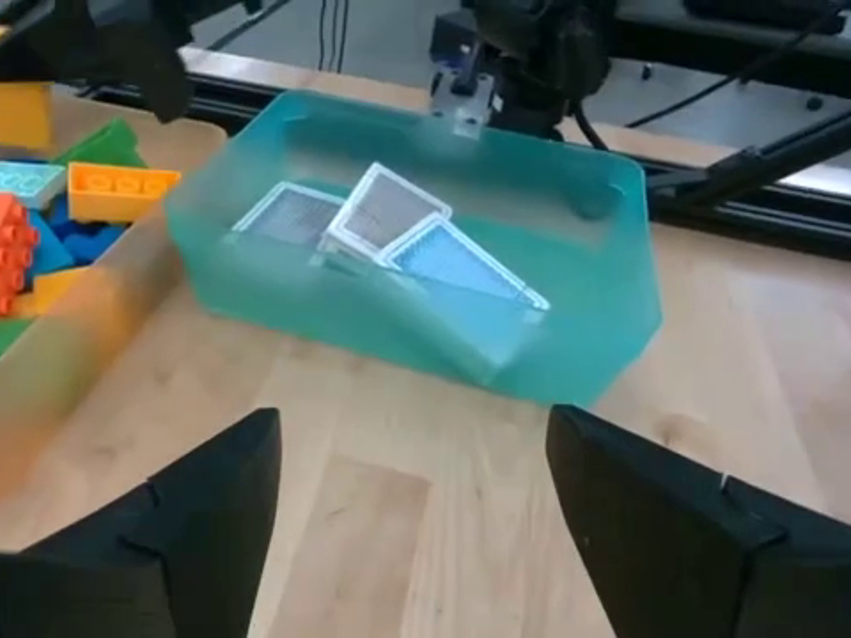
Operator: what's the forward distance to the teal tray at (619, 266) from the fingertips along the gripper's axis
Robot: Approximately 22.7 cm.
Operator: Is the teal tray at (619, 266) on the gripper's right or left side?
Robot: Right.
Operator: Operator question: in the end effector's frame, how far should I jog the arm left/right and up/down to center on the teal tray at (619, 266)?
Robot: Right 14.1 cm, then down 2.6 cm.
